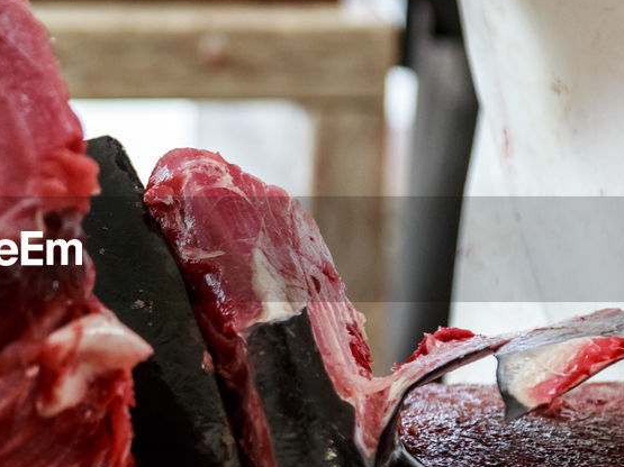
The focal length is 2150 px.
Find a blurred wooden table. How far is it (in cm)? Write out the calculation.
Pixel: (258, 70)
Opposite edges: (39, 0), (382, 167)
Size in the image = sqrt((382 - 39)^2 + (167 - 0)^2) = 381 px
Actual size ≈ 36.1 cm
Depth = focal length * actual size / size in the image = 2150 * 36.1 / 381 = 203.7 cm
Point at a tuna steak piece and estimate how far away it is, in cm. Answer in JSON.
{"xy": [327, 357], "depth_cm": 95.9}
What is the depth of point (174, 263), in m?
0.981
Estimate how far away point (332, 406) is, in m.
0.936
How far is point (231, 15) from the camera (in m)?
2.048
